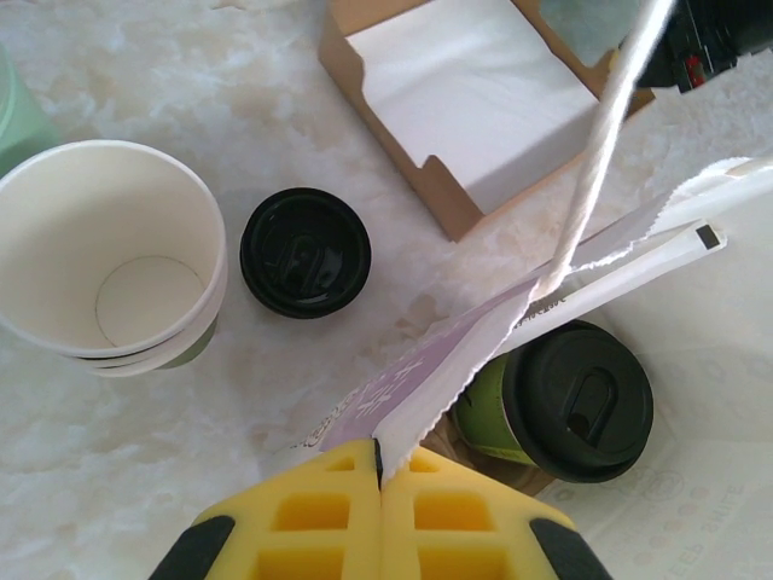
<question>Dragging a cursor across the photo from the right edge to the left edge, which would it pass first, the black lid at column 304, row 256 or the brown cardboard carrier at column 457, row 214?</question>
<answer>The brown cardboard carrier</answer>
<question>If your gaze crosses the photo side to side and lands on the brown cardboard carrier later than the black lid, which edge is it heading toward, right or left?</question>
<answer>Right</answer>
